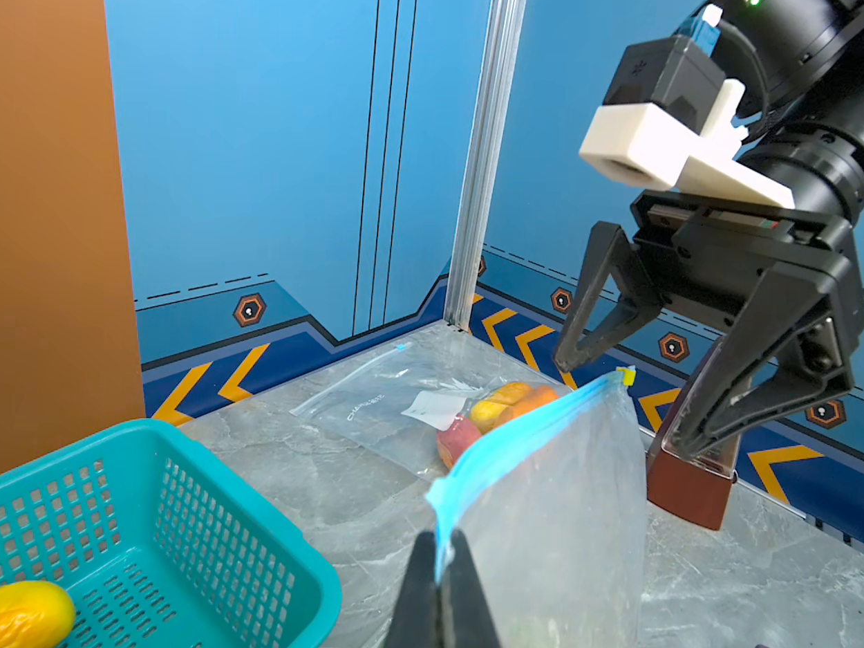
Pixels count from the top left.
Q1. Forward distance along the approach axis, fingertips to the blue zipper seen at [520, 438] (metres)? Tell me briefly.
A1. 0.033 m more.

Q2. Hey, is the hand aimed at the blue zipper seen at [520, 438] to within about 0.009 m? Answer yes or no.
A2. no

